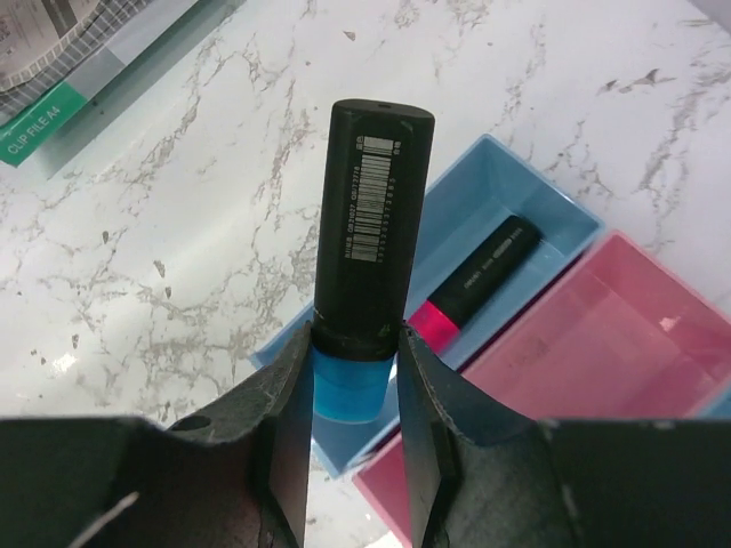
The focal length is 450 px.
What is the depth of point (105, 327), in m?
0.344
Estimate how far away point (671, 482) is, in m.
0.031
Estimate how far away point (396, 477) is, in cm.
22.9
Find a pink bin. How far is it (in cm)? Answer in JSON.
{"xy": [623, 343], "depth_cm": 25.1}
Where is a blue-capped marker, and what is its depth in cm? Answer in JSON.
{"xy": [379, 143], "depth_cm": 10.2}
